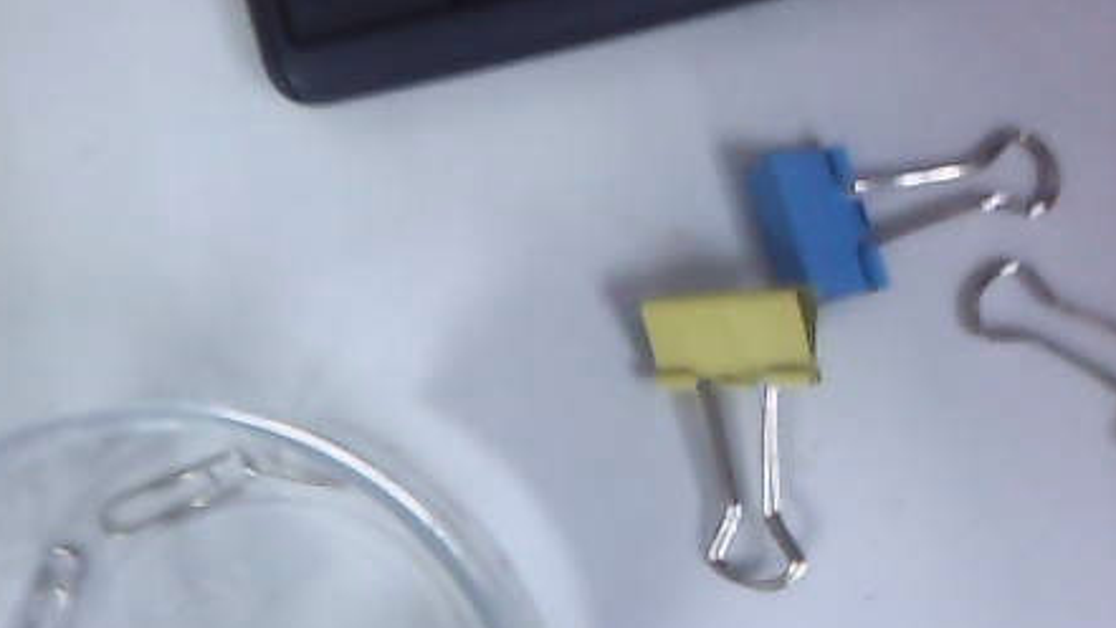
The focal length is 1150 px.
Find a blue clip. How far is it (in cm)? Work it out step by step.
Pixel: (808, 191)
Edges: (763, 229), (1056, 202)
Apparent span = sqrt((1056 - 763)^2 + (229 - 202)^2) = 294 px
Actual span ≈ 4.9 cm
Depth = focal length * actual span / apparent span = 1150 * 4.9 / 294 = 19.2 cm
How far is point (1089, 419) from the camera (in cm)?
18.8
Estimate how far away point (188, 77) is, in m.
0.216
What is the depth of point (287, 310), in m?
0.207
